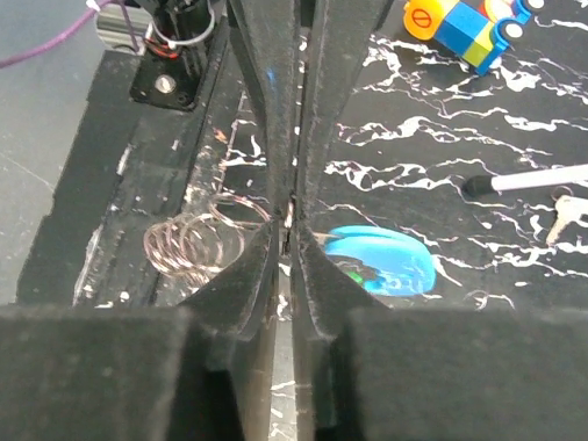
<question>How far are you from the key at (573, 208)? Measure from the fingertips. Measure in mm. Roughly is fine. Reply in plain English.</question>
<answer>Looks like 403 millimeters.</answer>
